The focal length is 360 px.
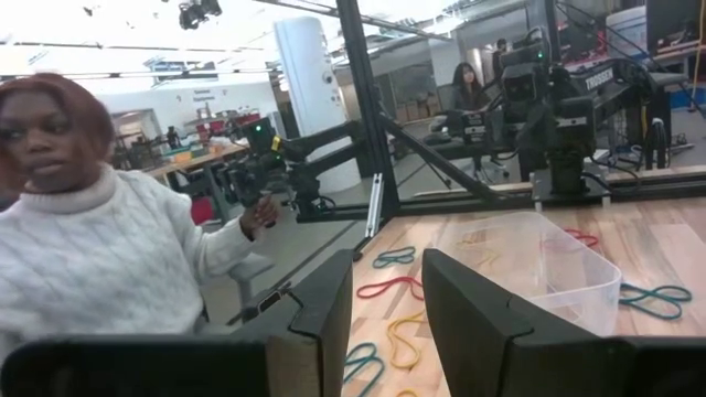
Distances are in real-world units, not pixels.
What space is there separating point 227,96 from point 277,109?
23.80 inches

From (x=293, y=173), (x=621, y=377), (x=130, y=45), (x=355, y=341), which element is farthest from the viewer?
(x=130, y=45)

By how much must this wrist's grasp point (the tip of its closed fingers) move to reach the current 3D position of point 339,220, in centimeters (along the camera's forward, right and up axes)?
(79.1, -4.8, -2.7)

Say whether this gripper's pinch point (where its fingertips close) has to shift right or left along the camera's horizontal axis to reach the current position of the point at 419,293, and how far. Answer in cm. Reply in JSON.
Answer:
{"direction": "right", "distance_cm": 7.9}

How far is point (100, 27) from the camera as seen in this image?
3.715m

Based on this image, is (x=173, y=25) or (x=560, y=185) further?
(x=173, y=25)

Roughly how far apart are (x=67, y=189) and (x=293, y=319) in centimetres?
69.8

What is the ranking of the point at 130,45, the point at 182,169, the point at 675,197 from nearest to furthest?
the point at 675,197, the point at 182,169, the point at 130,45

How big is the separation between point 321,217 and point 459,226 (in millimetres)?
377

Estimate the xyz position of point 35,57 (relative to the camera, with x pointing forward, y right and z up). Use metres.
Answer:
(3.717, -3.332, 1.507)

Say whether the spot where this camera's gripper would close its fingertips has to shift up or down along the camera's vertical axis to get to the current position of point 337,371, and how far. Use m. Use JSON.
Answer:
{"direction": "down", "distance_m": 0.018}

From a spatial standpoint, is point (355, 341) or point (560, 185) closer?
point (355, 341)

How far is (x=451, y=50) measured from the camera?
4.005m

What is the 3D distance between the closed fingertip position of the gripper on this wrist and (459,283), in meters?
0.031

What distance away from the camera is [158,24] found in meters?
3.895

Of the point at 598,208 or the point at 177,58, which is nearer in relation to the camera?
the point at 598,208

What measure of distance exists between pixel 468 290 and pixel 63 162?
0.701m

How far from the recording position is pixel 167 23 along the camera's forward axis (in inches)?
154.29

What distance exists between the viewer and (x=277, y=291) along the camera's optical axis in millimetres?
495

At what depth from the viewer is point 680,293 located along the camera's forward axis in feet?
1.220

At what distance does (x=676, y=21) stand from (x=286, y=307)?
504.0 cm

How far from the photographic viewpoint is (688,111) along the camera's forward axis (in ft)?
10.957

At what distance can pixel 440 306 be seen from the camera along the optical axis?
3.52 inches

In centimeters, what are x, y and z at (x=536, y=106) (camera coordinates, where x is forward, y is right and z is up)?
(52.0, 26.6, 13.9)

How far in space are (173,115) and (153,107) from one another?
0.220m

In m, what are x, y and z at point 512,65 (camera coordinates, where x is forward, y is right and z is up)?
(0.553, 0.245, 0.212)

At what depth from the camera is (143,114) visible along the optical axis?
4010mm
